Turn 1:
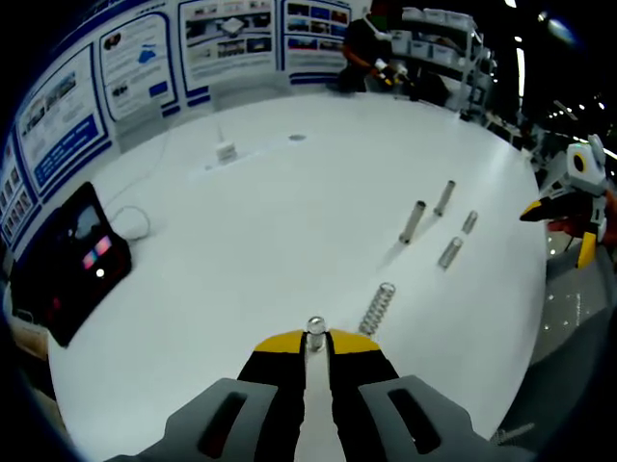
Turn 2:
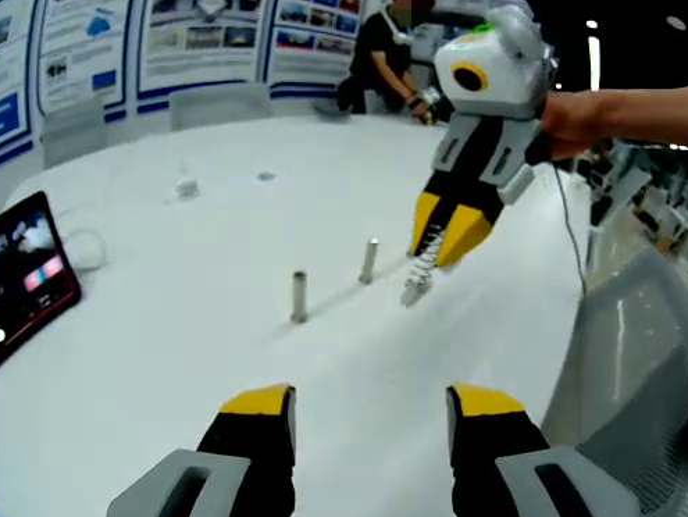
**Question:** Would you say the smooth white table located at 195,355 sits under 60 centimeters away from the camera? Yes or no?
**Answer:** yes

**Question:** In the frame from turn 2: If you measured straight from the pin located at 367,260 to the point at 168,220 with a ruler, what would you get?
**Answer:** 31.5 centimeters

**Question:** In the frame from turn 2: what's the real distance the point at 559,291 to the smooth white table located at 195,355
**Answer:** 49.7 centimeters

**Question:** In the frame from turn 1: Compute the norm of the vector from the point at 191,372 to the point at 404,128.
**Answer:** 74.4 centimeters

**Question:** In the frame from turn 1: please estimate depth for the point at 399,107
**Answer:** 81.7 centimeters

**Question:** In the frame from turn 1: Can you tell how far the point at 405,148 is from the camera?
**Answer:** 42.1 centimeters

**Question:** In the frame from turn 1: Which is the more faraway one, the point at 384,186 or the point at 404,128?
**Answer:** the point at 404,128

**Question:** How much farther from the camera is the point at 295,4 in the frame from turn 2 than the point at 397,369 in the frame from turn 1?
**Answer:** 152.3 centimeters

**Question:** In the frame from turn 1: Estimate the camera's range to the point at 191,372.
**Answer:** 12.7 centimeters

